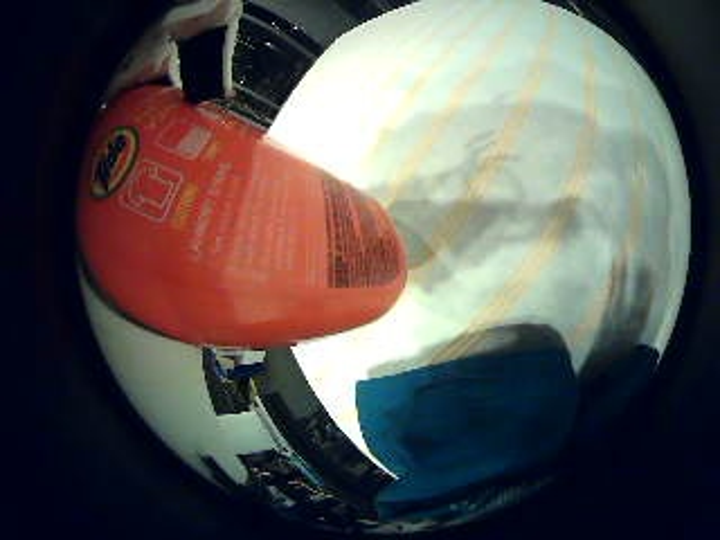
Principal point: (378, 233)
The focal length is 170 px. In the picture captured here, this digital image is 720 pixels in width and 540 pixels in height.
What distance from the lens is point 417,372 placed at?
0.089 m

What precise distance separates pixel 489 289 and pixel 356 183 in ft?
0.577

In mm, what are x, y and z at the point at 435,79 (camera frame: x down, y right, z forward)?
(-193, 68, 173)

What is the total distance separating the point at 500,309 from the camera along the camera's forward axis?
0.312 ft

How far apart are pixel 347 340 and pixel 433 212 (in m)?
0.160

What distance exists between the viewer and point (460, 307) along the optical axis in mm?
111

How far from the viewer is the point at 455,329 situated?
0.108 meters

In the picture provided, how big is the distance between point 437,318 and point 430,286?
0.085 ft

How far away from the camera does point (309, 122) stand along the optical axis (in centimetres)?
35.5

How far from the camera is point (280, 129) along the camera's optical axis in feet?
1.760

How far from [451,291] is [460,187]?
0.275 feet

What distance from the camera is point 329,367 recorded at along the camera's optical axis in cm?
16.4

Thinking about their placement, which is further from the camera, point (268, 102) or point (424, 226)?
point (268, 102)

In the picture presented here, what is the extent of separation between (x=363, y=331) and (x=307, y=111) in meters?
0.538

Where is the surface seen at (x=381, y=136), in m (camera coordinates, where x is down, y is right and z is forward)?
(-0.113, -0.003, 0.199)

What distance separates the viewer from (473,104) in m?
0.138

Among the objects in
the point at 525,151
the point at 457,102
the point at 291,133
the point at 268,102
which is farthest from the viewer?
the point at 268,102

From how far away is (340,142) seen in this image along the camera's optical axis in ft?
0.808

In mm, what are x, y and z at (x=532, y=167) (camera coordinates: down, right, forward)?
(-45, 117, 101)

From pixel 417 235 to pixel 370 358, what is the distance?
131 millimetres

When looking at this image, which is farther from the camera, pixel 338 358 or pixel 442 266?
pixel 338 358

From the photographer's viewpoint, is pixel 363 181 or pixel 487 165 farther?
pixel 363 181

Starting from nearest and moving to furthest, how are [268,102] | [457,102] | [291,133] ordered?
[457,102], [291,133], [268,102]
